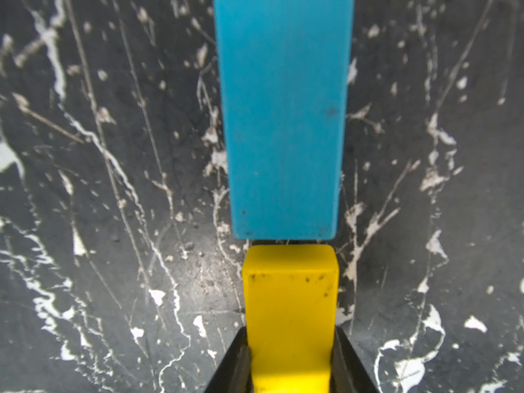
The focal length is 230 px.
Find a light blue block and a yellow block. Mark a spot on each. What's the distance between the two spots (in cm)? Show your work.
Light blue block: at (274, 168), depth ≈ 5.8 cm
Yellow block: at (290, 274), depth ≈ 6.4 cm
Difference in the image plane ≈ 2.7 cm
Depth difference = 6.4 - 5.8 = 0.6 cm
Straight-line distance = sqrt(difference in the image plane^2 + depth difference^2) = sqrt(2.7^2 + 0.6^2) = 2.8 cm
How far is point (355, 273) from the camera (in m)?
0.086
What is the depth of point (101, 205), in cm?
7.8
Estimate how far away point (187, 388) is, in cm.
10.8
